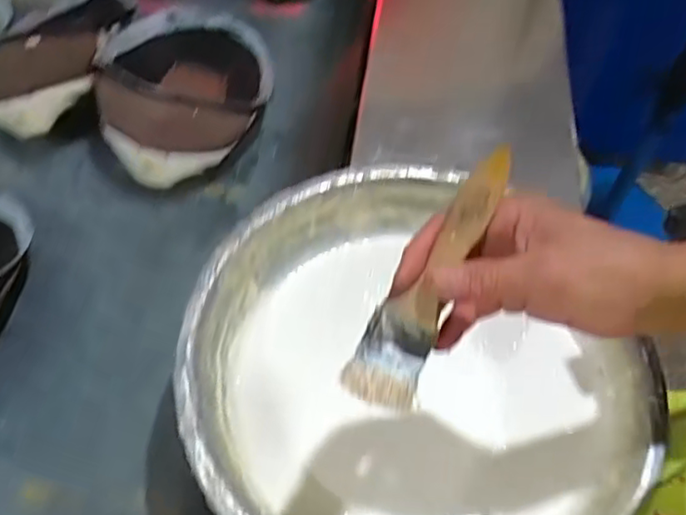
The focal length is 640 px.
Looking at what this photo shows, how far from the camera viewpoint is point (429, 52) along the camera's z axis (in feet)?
3.535

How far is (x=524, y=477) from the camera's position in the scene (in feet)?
1.446

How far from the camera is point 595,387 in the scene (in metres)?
0.486

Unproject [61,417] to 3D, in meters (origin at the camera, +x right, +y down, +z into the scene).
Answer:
(-0.232, 0.131, 0.526)

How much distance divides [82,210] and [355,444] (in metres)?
0.373

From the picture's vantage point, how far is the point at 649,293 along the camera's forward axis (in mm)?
305

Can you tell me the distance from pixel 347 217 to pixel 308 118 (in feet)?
1.508

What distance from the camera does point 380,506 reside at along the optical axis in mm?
434

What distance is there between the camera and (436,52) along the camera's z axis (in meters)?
1.084

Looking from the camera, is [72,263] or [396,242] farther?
[72,263]

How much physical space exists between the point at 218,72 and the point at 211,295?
38.4cm

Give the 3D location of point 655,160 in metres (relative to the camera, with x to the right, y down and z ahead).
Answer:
(0.662, -0.206, 1.354)

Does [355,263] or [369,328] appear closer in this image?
[369,328]

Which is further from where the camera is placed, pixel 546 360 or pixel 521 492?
pixel 546 360

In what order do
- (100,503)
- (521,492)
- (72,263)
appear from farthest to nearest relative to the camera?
(72,263), (100,503), (521,492)

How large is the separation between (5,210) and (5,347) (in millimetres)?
142

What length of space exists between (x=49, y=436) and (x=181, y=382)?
0.169m

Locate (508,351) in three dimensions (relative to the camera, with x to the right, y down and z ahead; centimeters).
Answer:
(12.8, 7.3, 49.5)

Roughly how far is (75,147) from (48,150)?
3.2cm

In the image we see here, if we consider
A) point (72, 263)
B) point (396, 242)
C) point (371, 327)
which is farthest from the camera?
point (72, 263)

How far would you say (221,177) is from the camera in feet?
2.193

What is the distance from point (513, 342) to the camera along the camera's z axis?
1.616ft

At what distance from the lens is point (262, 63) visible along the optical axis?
31.05 inches
